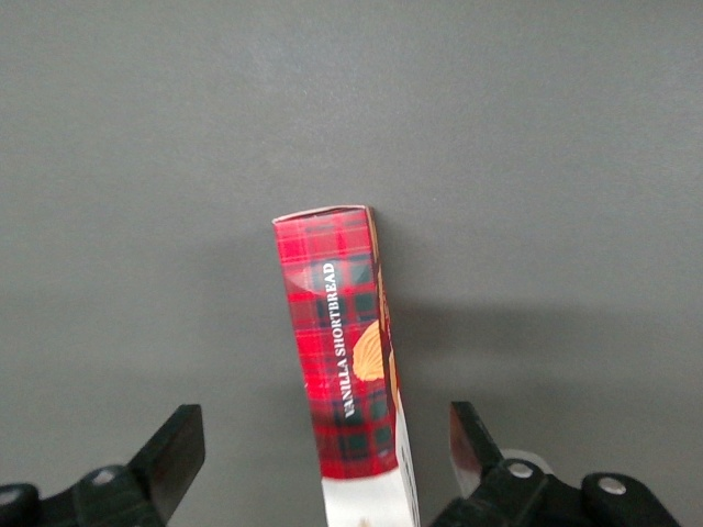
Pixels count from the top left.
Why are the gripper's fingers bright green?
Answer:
The gripper's fingers are black, not bright green.
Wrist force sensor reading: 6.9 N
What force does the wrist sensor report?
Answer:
6.9 N
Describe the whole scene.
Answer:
A red plaid shortbread box with a white lower part rests on a plain grey surface. Two black gripper fingers reach in from the bottom corners, one on each side of the box. The box casts a soft shadow to its right.
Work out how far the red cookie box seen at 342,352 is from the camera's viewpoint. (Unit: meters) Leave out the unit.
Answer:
0.186
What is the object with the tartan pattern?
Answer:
A box of vanilla shortbread
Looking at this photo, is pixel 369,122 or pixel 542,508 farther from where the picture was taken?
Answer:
pixel 369,122
